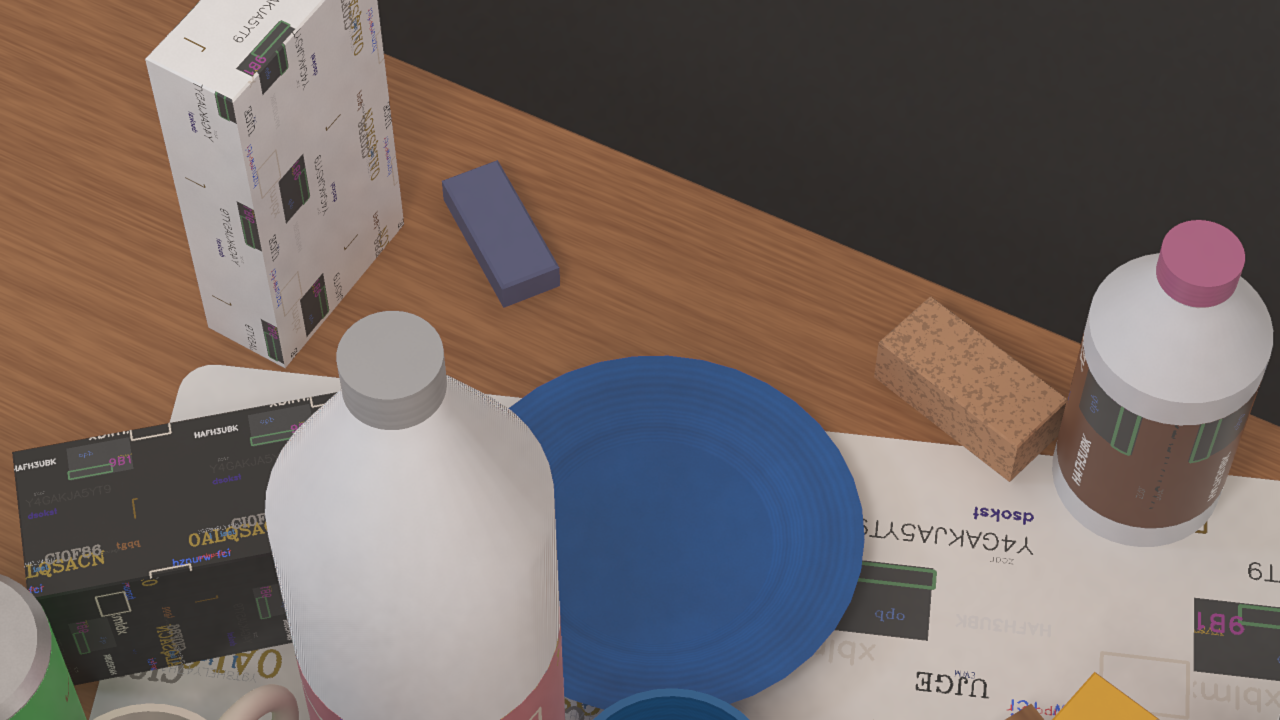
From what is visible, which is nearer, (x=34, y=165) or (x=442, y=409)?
(x=442, y=409)

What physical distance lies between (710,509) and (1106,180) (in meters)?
0.522

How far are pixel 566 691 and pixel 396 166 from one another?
24.7 cm

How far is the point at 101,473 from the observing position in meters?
0.997

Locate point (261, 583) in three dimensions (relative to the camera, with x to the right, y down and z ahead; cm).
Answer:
(-14.3, 8.4, 99.3)

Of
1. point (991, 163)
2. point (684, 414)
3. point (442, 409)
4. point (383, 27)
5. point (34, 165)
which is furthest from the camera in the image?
point (383, 27)

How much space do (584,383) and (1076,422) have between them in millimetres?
203

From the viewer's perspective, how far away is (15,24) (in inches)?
47.89

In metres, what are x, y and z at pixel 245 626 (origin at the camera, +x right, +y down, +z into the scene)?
(-0.152, 0.103, 1.017)

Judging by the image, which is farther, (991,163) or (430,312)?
(991,163)

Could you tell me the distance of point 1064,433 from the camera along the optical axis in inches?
41.36

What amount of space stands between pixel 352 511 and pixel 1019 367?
0.396 m

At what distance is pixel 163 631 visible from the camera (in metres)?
1.006

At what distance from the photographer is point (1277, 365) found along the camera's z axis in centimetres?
155.4

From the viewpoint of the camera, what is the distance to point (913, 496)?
107.4 centimetres

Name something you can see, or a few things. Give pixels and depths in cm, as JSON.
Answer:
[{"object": "bottle", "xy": [1162, 389], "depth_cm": 97.3}]

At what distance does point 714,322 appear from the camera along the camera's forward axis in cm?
112.4

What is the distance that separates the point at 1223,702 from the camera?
102.3 centimetres
